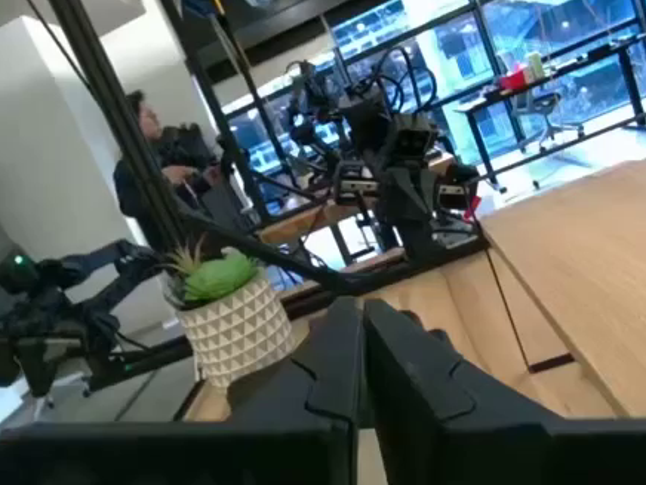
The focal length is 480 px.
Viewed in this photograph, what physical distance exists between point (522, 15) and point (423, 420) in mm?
3819

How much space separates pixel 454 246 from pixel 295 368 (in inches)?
28.05

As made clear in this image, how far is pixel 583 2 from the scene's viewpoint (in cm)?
322.6

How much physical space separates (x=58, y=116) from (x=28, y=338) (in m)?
2.986

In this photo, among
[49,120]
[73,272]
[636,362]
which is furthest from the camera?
[49,120]

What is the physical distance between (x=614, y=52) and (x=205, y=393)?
3.710m

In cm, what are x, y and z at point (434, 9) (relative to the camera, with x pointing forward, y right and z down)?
(326.2, 76.6, -159.0)

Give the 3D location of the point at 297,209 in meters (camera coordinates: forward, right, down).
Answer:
(2.069, -0.109, -0.139)

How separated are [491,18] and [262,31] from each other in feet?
5.135

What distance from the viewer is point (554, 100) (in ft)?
11.088

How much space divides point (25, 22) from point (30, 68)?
0.930 feet

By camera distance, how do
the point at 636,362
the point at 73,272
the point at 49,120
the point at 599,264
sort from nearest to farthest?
the point at 636,362 → the point at 599,264 → the point at 73,272 → the point at 49,120

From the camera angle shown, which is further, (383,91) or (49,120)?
(49,120)

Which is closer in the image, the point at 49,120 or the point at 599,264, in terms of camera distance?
the point at 599,264

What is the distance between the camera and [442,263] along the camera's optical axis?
757 mm

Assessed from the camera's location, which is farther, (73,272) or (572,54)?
(572,54)

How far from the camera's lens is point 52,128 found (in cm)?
325.6

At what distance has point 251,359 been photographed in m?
0.608

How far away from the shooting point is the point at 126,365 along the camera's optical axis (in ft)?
2.939

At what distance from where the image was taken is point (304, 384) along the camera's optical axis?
0.222 feet

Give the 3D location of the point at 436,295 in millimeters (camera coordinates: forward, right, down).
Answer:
(651, 153, 72)

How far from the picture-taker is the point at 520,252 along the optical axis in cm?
66.1

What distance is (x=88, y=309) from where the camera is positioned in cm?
87.0
